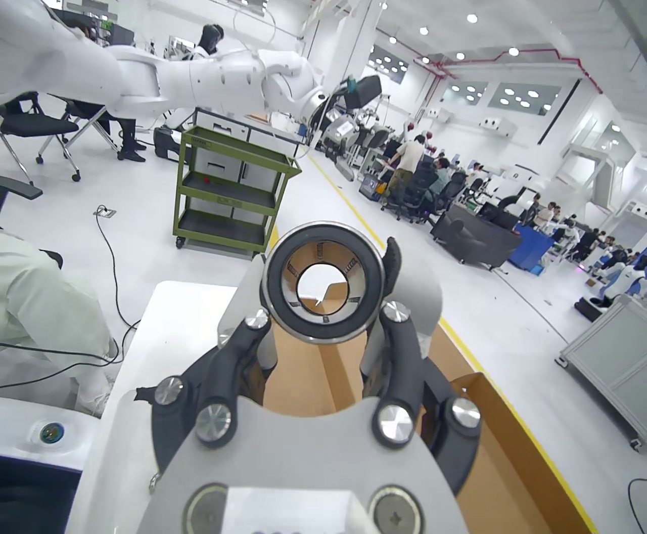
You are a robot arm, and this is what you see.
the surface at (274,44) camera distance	17.5ft
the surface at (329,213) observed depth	9.8ft
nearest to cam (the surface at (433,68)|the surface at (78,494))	The surface at (78,494)
